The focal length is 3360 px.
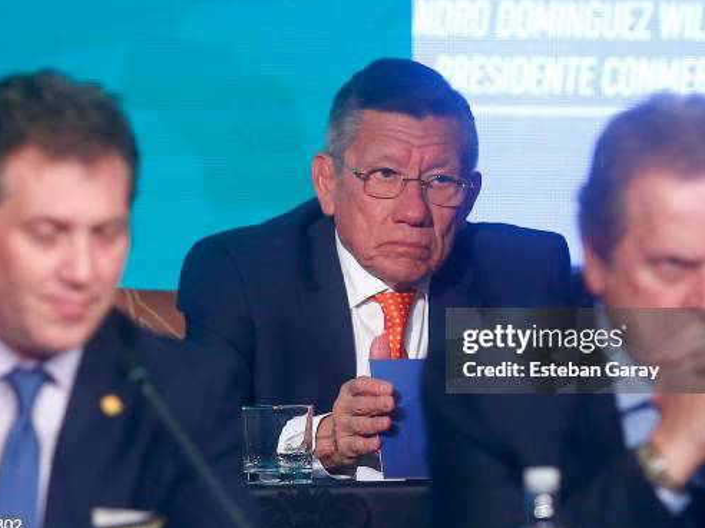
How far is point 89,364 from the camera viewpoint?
6.62 meters

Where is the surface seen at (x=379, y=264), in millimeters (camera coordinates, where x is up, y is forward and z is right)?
(0, 7363, 58)

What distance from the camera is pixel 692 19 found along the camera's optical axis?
7230 millimetres

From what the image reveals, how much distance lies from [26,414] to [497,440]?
1.00 m

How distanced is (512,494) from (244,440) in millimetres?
579

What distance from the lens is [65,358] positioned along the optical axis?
6.62 m

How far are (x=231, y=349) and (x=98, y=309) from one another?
60 cm

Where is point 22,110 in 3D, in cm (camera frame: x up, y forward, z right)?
(30, 665, -65)

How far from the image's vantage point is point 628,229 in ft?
22.7

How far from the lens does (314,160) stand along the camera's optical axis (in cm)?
730

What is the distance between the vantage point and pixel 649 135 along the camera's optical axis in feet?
23.0

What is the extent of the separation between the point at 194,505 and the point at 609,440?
0.91 meters

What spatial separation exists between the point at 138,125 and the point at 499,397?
0.94 m

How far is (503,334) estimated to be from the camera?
23.3 ft

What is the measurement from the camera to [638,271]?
273 inches

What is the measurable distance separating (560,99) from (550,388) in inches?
25.4

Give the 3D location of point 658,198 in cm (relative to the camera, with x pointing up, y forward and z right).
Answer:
(13, 688, 63)

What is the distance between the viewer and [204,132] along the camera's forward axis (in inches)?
283
